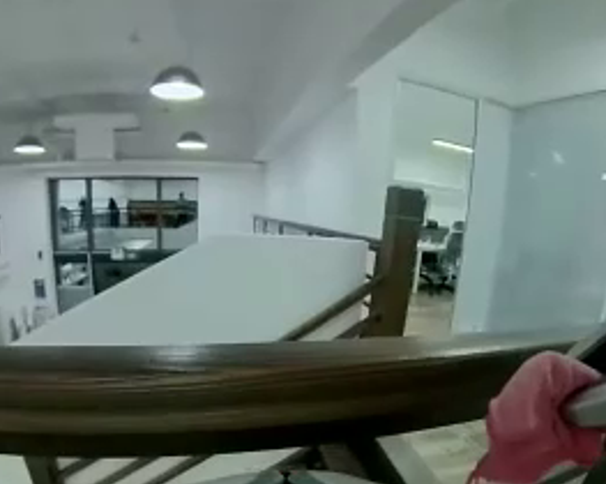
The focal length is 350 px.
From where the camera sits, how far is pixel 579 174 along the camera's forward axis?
2.584 m

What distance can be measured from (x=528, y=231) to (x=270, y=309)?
2720mm

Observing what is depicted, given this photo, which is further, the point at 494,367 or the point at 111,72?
the point at 111,72

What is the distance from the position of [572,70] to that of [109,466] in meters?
4.633

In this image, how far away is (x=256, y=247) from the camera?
5.959ft

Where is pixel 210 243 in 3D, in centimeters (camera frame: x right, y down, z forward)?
(-47.2, -0.1, 176.4)

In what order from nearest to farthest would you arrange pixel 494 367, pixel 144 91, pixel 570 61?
pixel 494 367
pixel 570 61
pixel 144 91

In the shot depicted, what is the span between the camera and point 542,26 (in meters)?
2.778

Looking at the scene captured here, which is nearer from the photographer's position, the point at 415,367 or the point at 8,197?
the point at 415,367

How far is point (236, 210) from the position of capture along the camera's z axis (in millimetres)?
7761

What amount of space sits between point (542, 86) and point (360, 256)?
2.660m

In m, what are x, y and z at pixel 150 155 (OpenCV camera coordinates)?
(-3.138, -1.882, 6.968)

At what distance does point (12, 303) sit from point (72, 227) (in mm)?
2327

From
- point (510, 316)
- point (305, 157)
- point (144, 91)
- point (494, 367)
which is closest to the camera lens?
point (494, 367)

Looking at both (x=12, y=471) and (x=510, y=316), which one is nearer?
(x=12, y=471)

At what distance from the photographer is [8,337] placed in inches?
255.04

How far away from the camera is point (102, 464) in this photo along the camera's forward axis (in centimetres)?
163.8

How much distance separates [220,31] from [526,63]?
11.700 feet

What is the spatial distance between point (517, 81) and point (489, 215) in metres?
1.373

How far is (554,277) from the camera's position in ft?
9.148

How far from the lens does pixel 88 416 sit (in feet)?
0.649

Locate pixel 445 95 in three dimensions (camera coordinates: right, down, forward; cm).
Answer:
(137.2, -143.9, 324.3)

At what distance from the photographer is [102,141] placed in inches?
217.98
